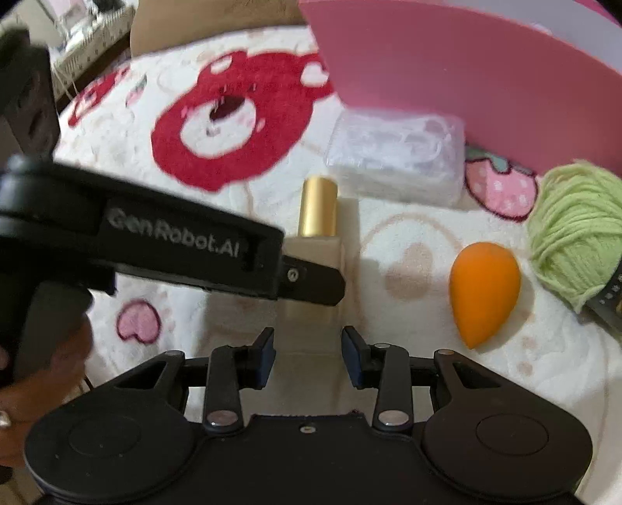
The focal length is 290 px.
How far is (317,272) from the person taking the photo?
12.6 cm

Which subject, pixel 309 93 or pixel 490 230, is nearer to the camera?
pixel 490 230

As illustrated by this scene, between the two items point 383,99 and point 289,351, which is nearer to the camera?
point 289,351

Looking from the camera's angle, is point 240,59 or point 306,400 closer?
point 306,400

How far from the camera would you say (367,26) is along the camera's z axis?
0.407 feet

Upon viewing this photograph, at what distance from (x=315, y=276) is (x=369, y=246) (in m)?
0.060

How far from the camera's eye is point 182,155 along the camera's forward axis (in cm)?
25.8

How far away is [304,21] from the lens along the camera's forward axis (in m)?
0.280

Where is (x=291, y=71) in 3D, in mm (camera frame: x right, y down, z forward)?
(-18, -210, 262)

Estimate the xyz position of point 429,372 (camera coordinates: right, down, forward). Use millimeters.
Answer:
(39, 34, 83)

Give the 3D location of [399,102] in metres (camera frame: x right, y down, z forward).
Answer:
(0.066, -0.118, 0.177)

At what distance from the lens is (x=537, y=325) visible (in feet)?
0.402

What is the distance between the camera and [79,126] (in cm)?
42.8

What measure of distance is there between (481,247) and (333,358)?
0.096 meters

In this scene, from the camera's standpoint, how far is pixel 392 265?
0.165 m

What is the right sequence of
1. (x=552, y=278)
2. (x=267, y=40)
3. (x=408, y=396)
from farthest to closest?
(x=267, y=40) > (x=552, y=278) > (x=408, y=396)

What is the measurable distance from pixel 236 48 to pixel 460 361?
44.9 cm

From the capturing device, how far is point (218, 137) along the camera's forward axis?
25.2 centimetres

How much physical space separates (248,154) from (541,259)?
0.741 ft

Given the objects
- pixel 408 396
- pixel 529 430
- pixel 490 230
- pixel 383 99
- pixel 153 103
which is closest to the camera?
pixel 529 430

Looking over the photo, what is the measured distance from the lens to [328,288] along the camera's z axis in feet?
0.433

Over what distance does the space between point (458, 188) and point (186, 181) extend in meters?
0.222

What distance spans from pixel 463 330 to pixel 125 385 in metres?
0.143
